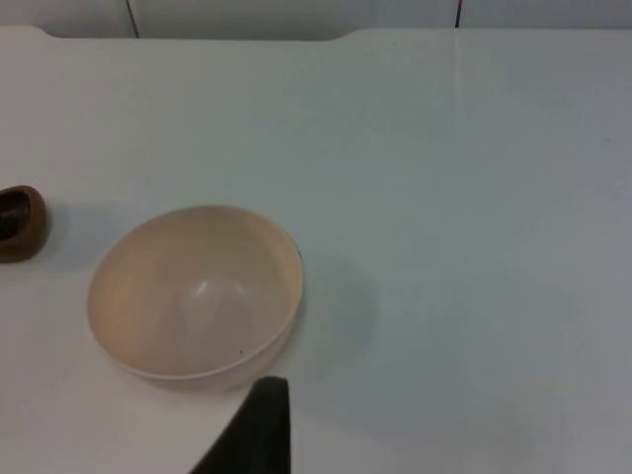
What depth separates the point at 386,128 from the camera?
0.60 m

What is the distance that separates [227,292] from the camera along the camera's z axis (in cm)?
47.5

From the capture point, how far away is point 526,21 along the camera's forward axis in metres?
0.71

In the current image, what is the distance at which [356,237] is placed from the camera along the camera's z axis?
0.51 meters

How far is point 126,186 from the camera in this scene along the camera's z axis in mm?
566

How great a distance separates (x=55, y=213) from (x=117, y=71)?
22.8cm

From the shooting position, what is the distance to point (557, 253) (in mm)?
489

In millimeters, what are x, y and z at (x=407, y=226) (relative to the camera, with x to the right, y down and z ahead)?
(79, -24, 516)

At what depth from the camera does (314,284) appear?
48.0cm

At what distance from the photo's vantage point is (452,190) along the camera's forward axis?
0.54 m

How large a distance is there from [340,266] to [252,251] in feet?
0.25

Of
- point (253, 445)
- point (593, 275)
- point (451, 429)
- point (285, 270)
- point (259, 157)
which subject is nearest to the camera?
point (253, 445)

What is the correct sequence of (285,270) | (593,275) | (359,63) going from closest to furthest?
(285,270) → (593,275) → (359,63)

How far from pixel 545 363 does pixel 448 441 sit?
0.09 meters

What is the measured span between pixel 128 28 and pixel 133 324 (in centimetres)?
47.6

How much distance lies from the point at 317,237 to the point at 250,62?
0.931ft

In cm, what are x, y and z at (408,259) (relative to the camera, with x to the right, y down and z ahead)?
(7.7, 0.4, 49.2)

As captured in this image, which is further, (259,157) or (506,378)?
(259,157)

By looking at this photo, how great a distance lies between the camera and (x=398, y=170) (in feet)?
1.85

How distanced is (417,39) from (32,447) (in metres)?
0.58

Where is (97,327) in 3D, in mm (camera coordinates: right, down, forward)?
(-141, 47, 392)

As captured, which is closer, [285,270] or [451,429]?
[451,429]
